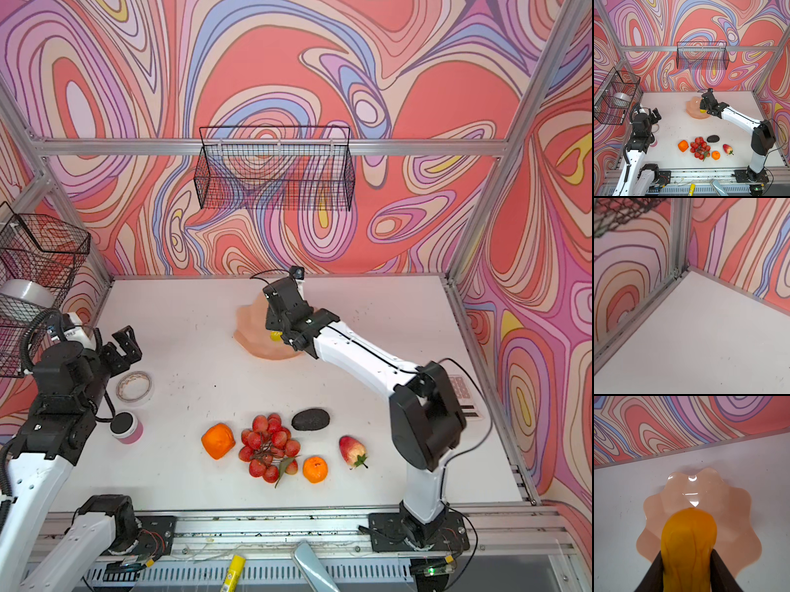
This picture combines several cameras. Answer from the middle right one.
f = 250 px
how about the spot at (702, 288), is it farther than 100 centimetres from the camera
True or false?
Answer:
False.
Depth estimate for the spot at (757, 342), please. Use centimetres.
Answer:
48.2 centimetres.
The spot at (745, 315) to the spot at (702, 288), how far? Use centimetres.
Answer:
11.7 centimetres.
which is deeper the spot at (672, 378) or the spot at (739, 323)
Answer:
The spot at (739, 323).
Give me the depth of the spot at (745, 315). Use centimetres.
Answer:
53.7 centimetres.
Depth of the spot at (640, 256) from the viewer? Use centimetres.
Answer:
54.0 centimetres.
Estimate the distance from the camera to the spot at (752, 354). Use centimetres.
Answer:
46.0 centimetres.
